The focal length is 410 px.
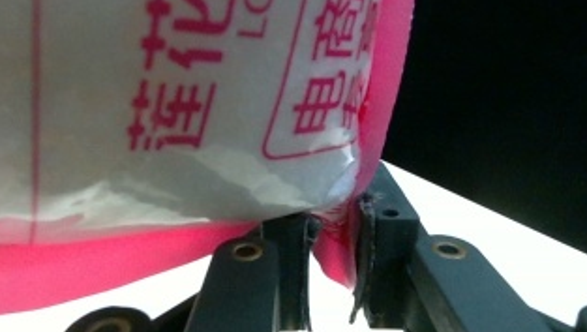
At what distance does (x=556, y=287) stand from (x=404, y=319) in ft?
0.62

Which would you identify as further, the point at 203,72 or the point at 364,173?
the point at 364,173

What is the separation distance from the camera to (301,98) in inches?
2.45

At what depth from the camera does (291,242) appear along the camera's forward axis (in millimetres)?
76

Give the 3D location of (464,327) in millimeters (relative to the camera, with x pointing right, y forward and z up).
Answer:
(22, 54, -21)

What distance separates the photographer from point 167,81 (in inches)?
2.00

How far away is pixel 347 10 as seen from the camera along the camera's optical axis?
59mm

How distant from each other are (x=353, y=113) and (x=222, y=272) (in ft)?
0.11

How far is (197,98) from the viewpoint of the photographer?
0.178ft

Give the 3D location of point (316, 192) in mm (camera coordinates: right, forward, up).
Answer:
(4, 75, -5)

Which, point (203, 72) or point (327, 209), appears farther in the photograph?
point (327, 209)

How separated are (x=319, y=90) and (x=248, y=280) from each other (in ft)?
0.10

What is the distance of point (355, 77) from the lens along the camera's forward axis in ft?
0.22

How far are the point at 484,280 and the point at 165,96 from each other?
0.176 feet

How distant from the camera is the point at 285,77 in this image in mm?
59

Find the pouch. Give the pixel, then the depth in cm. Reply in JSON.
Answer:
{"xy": [126, 74], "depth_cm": 4.8}

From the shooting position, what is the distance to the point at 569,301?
8.39 inches
